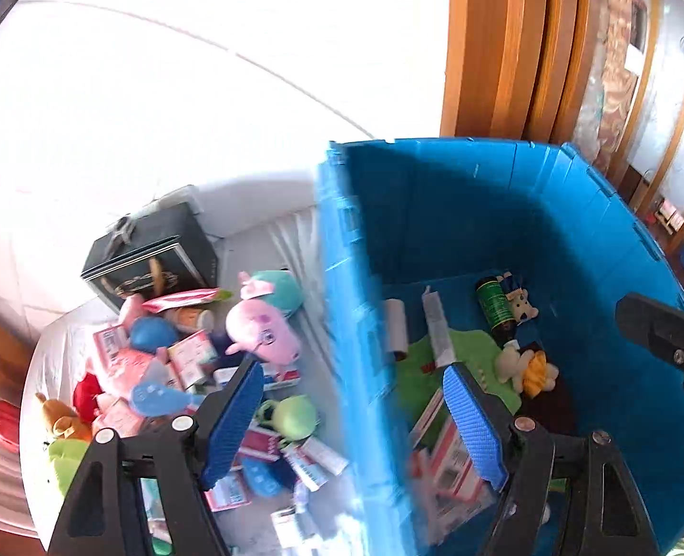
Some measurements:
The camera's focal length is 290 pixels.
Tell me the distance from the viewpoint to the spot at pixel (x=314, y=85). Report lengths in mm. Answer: Somewhere near 486mm.
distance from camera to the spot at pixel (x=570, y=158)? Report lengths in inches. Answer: 12in.
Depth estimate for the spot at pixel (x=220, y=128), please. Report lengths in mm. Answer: Depth: 488mm.
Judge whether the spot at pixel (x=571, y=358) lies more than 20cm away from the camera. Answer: Yes
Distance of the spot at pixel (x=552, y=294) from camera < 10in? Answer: No
